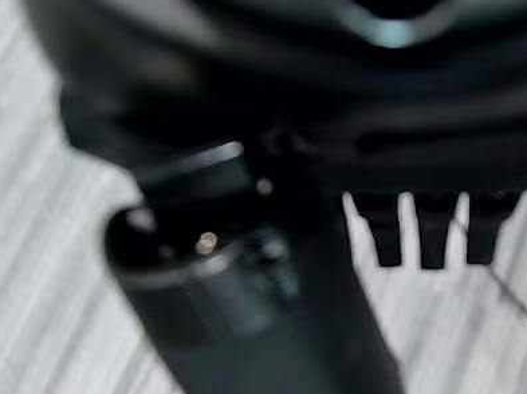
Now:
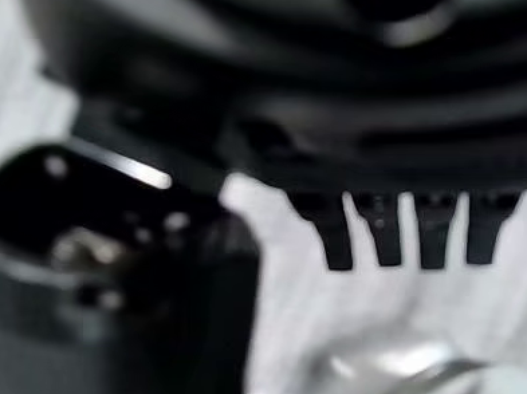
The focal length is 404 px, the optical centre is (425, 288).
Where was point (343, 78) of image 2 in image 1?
on the gripper
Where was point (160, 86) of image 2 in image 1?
on the gripper
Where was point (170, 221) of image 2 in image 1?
moved
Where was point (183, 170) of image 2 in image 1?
moved
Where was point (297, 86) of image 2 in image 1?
on the gripper
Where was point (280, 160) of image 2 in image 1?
on the gripper
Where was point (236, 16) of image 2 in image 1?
on the gripper
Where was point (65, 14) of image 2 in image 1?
on the gripper
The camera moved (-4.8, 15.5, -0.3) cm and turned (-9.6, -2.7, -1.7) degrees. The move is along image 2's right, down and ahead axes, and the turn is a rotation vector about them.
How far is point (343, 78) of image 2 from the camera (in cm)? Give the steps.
Same point in image 1: it moves with the camera, so can't triangulate
Depth by eye ≈ 5.1 cm
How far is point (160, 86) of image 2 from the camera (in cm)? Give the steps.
Same point in image 1: it moves with the camera, so can't triangulate
Depth by eye ≈ 5.2 cm
